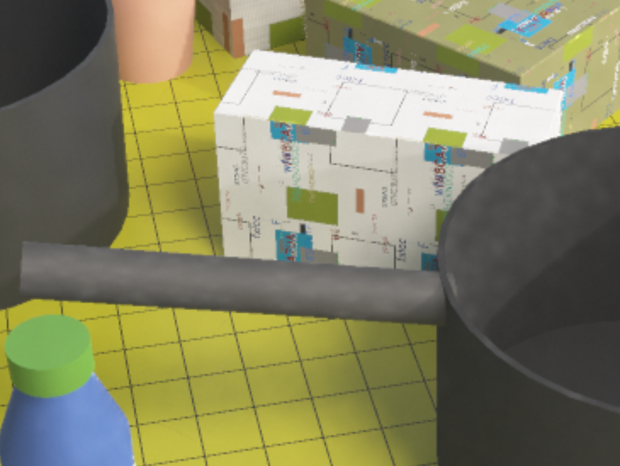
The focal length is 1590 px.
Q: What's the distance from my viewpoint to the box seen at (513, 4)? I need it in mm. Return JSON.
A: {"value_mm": 909}
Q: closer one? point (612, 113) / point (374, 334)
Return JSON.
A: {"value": "point (374, 334)"}
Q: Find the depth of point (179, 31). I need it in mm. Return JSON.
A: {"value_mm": 977}
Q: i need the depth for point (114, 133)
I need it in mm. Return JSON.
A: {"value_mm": 836}
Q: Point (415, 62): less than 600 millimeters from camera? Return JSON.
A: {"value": false}
